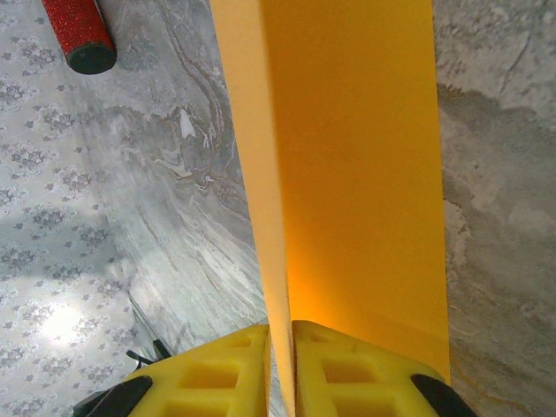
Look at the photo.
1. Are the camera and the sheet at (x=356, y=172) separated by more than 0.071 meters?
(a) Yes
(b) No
(a)
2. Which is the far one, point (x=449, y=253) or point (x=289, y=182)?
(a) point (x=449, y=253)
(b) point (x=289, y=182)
(b)
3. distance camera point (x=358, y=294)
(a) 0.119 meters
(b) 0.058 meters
(a)
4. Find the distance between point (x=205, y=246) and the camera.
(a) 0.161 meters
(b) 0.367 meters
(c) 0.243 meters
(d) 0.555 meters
(c)
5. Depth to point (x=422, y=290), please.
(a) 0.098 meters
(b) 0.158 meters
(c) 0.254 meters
(a)
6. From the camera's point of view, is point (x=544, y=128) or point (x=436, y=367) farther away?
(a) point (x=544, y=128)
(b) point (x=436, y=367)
(b)
